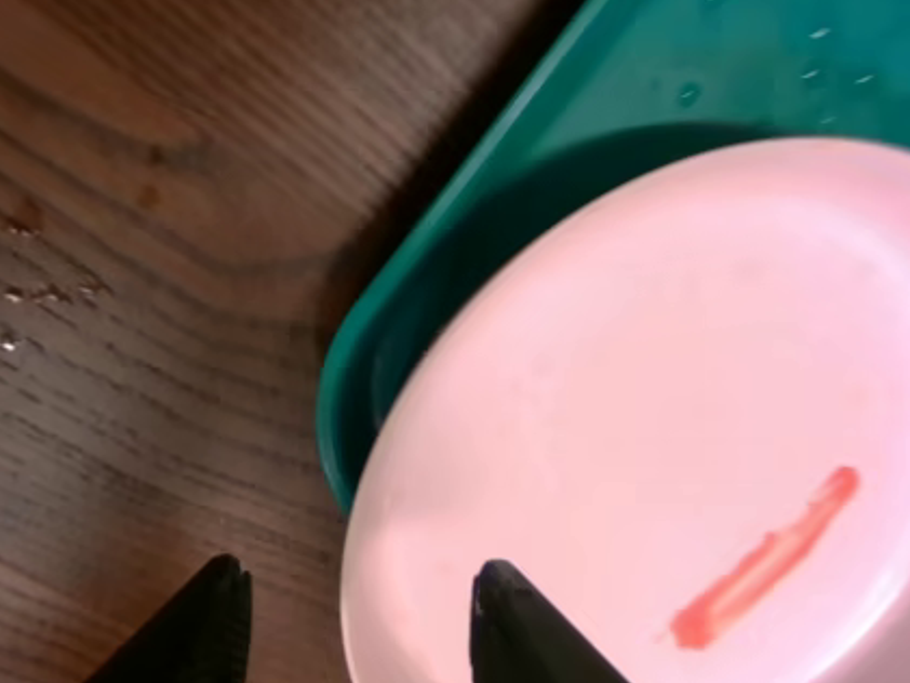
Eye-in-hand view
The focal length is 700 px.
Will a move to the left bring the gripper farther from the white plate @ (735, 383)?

Yes

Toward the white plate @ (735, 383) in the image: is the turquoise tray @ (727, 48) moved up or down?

Down

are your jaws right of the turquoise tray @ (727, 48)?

No

